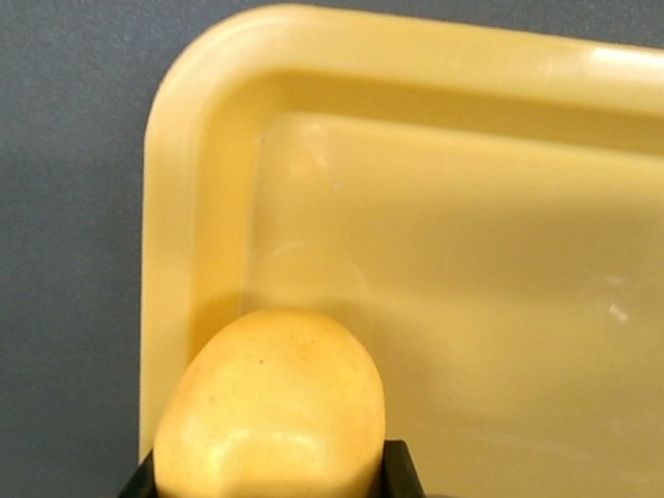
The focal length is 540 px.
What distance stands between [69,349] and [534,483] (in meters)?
0.17

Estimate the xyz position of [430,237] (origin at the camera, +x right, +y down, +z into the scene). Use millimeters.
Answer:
(30, -3, 167)

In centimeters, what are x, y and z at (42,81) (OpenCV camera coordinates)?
(-8.7, -5.0, 16.2)

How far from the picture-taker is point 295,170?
16.3 centimetres

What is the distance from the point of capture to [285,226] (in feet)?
0.55

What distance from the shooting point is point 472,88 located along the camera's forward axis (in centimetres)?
14.2

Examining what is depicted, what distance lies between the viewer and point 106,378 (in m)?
0.19

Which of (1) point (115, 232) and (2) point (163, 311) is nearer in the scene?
(2) point (163, 311)

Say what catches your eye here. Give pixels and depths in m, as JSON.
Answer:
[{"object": "potato", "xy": [269, 435], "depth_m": 0.117}]

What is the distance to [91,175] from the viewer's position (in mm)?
169

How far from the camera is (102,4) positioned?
6.18 inches

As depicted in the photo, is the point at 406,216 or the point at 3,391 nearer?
the point at 406,216

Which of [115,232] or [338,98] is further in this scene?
[115,232]

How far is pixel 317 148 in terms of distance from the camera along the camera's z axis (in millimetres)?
161

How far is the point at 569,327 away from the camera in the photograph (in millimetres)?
173

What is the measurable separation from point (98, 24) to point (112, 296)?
0.08m

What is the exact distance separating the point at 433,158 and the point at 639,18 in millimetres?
66

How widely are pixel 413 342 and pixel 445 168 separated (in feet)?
0.18
